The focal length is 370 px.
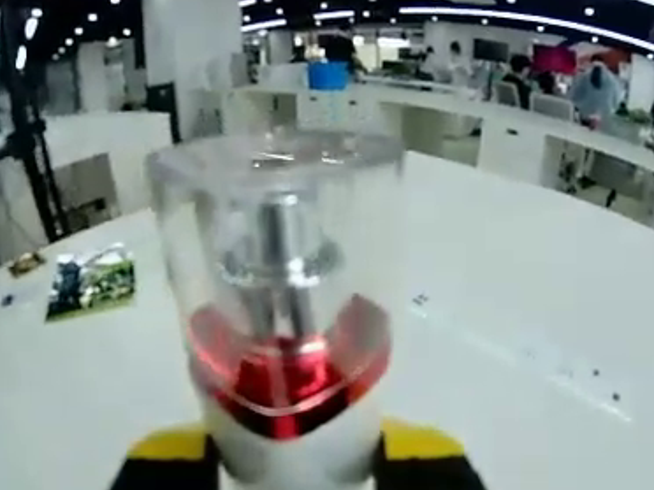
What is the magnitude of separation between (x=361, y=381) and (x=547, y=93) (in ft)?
12.91

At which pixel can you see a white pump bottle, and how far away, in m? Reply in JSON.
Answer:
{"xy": [282, 353], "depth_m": 0.060}

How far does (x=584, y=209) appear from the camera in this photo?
2.063 feet

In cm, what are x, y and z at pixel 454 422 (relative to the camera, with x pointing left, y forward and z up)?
(-9.4, 23.3, -12.6)

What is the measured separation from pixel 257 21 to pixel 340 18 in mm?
1363

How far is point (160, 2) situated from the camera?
11.776 feet

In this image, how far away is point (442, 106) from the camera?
223.0cm

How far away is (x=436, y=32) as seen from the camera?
519.4cm

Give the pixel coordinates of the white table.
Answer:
(647, 441)

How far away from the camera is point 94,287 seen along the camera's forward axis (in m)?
0.38

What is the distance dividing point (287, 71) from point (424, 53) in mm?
3132

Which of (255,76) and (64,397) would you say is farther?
(255,76)

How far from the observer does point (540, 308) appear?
13.75 inches

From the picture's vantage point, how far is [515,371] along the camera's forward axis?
27.4 centimetres

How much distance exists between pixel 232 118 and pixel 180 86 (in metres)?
1.03

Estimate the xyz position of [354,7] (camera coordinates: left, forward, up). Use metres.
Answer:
(-0.527, 5.227, 3.958)

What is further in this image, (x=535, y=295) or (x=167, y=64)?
(x=167, y=64)

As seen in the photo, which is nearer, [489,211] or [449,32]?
[489,211]

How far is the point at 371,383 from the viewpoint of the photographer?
73 mm
